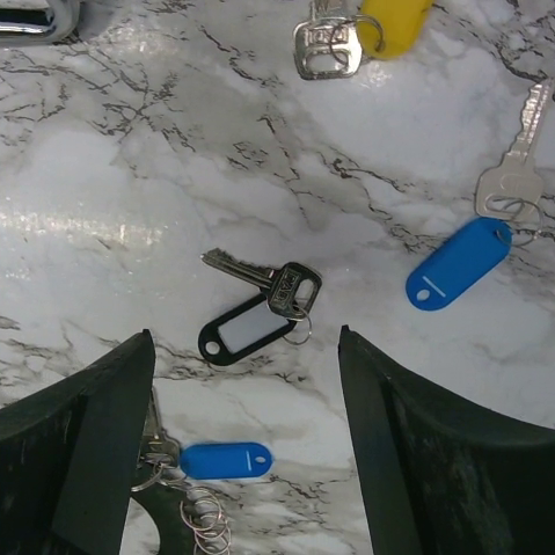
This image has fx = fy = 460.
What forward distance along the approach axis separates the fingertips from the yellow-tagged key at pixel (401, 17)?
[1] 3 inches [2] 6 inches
1
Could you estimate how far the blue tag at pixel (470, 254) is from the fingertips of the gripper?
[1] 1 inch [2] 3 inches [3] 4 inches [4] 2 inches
3
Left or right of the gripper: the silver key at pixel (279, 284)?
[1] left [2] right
2
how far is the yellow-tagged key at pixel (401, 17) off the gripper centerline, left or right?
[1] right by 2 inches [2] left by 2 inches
1
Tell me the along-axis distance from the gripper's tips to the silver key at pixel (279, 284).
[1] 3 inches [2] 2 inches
2
